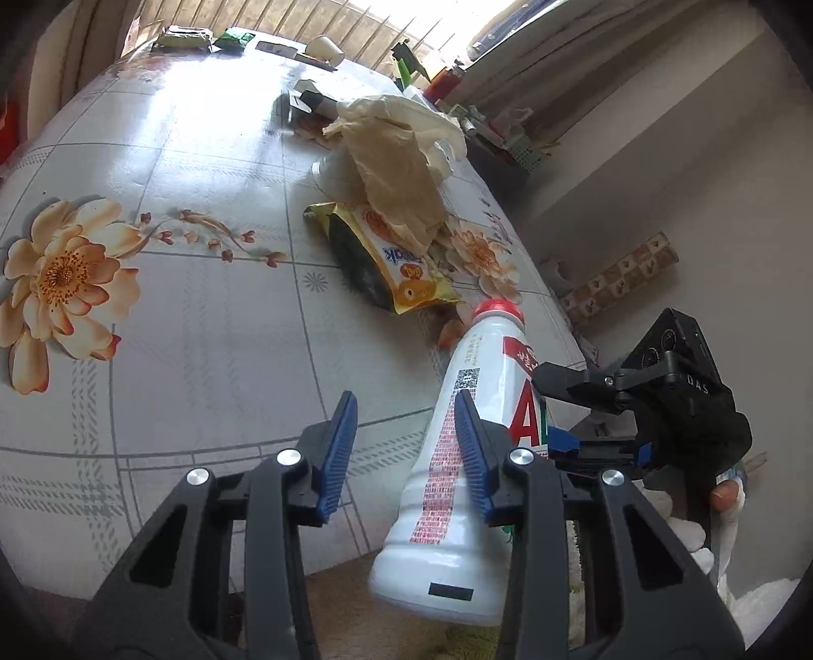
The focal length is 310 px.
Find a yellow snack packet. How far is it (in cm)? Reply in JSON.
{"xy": [399, 280], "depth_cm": 19.0}
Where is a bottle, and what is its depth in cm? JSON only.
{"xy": [441, 564], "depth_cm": 7.1}
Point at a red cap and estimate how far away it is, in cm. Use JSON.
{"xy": [495, 308], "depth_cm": 19.4}
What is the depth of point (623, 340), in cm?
143.3
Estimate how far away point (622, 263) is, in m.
1.293
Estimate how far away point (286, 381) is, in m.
0.135
